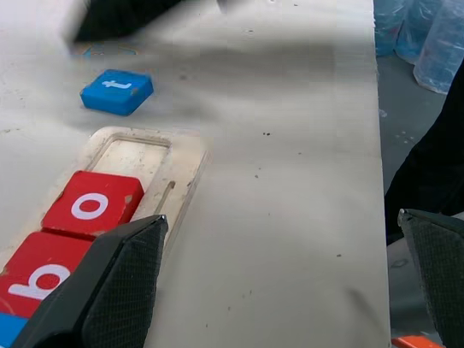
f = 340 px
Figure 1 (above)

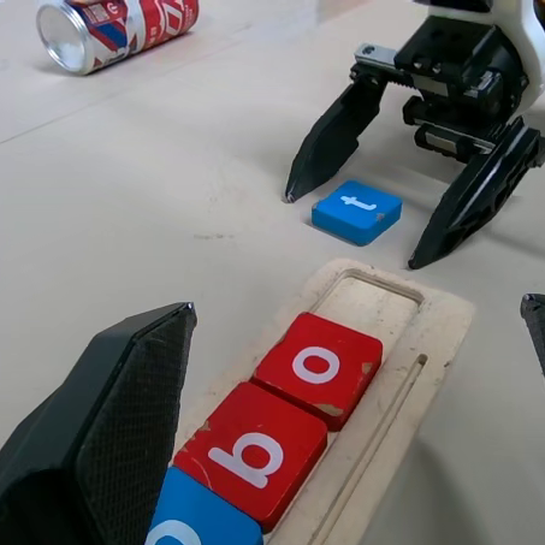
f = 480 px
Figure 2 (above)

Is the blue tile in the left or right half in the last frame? right
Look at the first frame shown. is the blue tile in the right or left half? left
